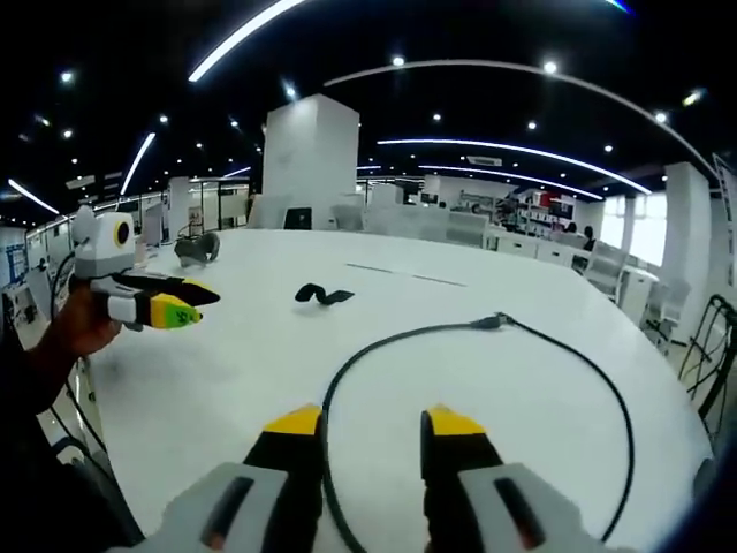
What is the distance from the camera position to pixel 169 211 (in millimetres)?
5108

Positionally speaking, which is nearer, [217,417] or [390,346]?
[217,417]

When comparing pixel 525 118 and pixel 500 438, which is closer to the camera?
pixel 500 438

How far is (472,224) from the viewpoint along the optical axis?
2.053 metres

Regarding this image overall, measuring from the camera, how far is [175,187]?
500.6 centimetres

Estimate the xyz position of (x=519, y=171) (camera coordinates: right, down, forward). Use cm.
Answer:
(390.0, -324.9, 487.3)

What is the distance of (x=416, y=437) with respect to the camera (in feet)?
0.500

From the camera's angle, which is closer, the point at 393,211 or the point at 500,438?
the point at 500,438

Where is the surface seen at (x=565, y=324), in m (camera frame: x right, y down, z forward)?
(0.340, 0.050, 0.321)

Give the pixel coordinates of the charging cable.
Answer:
(484, 327)

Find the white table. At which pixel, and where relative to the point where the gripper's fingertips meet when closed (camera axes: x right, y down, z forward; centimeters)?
[229,380], offset (-14.4, 2.5, 6.4)

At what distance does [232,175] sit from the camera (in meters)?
5.445

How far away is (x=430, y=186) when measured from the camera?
5879mm

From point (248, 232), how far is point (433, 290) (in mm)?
1413

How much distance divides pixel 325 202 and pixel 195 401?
3.300m

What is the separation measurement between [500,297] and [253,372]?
1.435 ft

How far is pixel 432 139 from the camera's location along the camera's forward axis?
4404 millimetres

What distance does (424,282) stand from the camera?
0.502 metres

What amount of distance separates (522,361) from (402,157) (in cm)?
632.3
